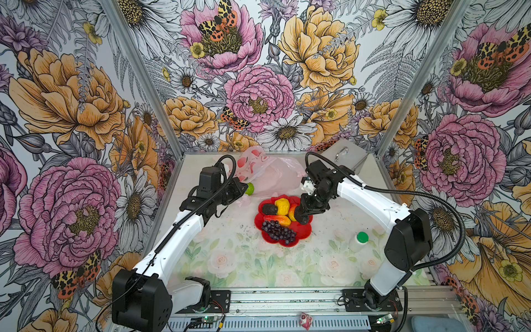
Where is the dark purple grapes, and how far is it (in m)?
(276, 231), 0.876 m
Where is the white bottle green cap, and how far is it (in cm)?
(359, 241), 80.4 cm
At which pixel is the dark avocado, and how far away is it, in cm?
(269, 209), 90.9 cm
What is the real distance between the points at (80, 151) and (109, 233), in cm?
29.6
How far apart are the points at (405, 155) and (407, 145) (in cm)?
5.5
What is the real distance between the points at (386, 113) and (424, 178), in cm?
37.8
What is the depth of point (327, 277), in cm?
80.8
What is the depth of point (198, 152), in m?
1.295
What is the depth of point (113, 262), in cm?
75.1
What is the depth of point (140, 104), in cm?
92.1
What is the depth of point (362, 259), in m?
0.853
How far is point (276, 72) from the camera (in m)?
0.938
